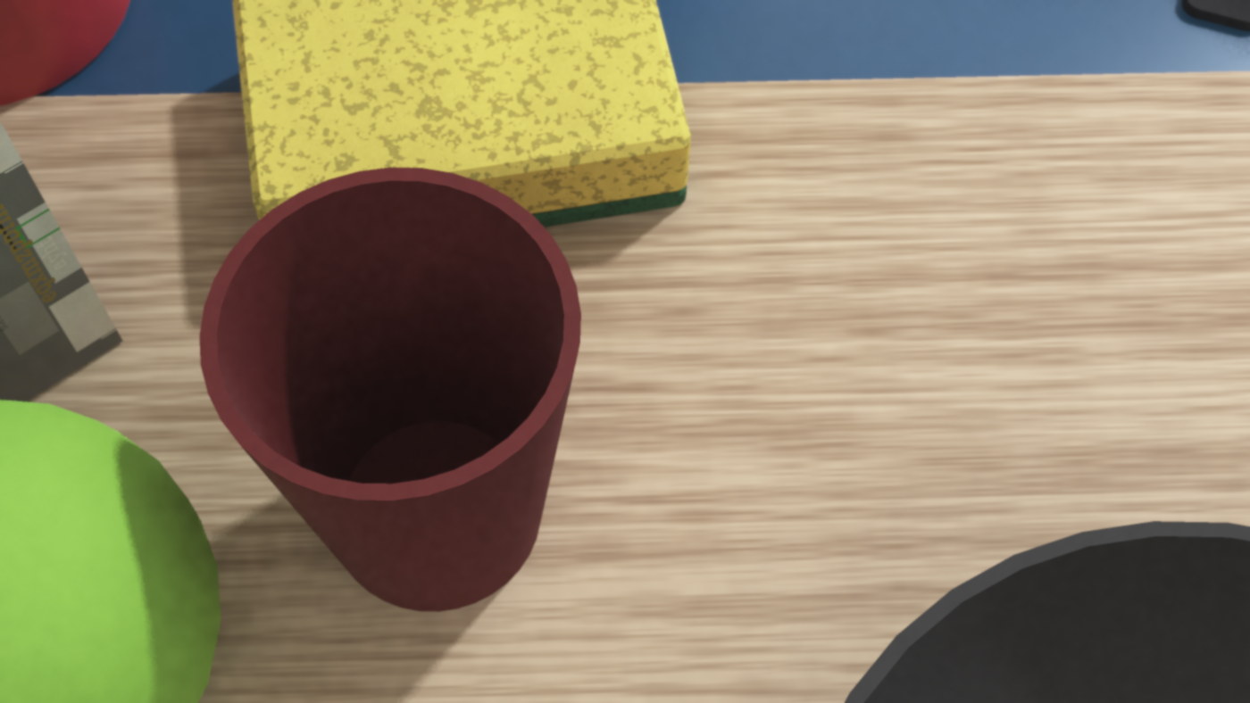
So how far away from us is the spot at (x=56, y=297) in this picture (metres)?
0.35
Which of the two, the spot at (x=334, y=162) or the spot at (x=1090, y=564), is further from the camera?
spot at (x=334, y=162)
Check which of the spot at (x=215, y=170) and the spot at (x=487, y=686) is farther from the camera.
spot at (x=215, y=170)
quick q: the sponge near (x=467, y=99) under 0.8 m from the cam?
Yes.
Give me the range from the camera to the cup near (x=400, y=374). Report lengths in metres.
0.35
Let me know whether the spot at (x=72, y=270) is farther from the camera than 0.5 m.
No.
